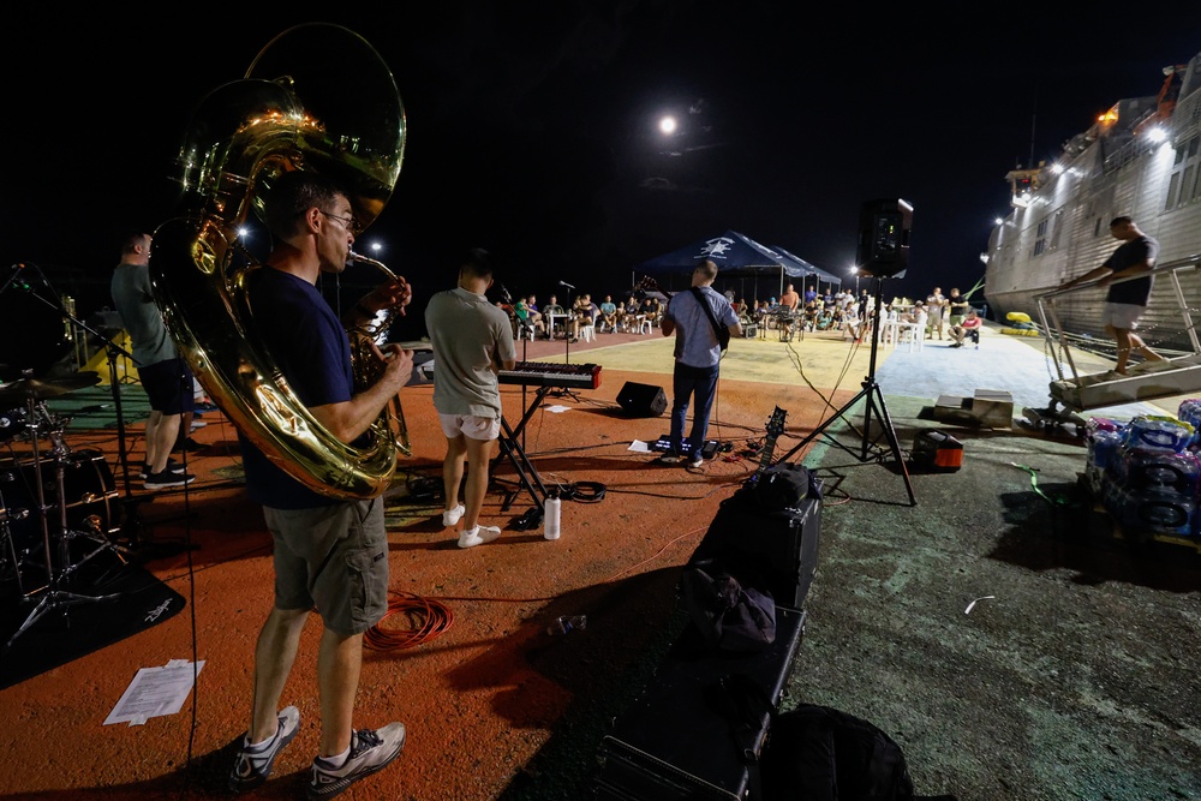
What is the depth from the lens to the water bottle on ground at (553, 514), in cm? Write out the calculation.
Opposite edges: (552, 492), (551, 541)
Real size parallel to the image plane ≈ 36.0 cm
Apparent size = √((552 - 551)² + (541 - 492)²) = 49 px
Focal length ≈ 520 px
Distance from the camera = focal length × real size / apparent size = 520 × 36.0 / 49 = 382.0 cm
